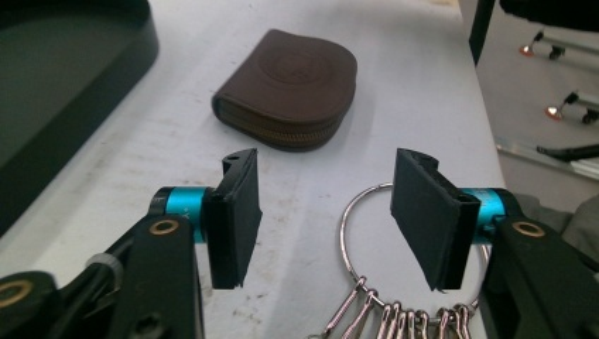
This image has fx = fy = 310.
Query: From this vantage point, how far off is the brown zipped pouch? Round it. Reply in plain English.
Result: 20cm, roughly.
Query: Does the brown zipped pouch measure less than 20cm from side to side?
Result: Yes.
